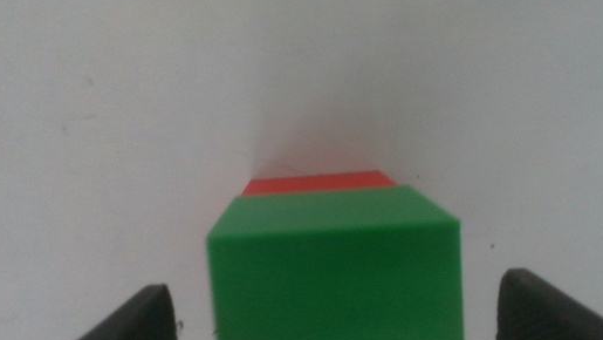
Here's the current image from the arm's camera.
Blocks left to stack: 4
> The surface at (53, 202) — depth (cm)?
roughly 18.6 centimetres
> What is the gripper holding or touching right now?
Nothing that can be seen
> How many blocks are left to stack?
There are 4 blocks left to stack.
> How far away does the red cube at pixel (316, 182) sit from the point where this was shot (cm)?
roughly 18.5 centimetres
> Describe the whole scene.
The camera looks at a pale surface with a few small dark marks on it. A green block is at the bottom centre, with part of a red block showing just past its far edge. Dark, blurry gripper fingers show at the lower left and lower right.
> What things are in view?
A green block, a red block mostly hidden by it, a pale surface and two dark gripper fingertips are in view.
